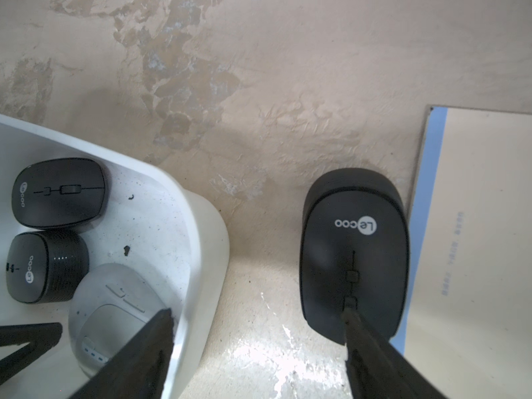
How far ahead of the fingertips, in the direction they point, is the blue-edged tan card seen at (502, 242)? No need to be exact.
Something like 0.04 m.

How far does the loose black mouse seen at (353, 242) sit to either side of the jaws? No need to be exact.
For the loose black mouse seen at (353, 242): 0.05 m right.

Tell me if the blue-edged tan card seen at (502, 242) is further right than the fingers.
yes

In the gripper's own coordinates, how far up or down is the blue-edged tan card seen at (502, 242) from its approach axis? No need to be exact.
Just 0.01 m up.

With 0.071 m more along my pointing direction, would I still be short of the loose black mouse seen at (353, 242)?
no

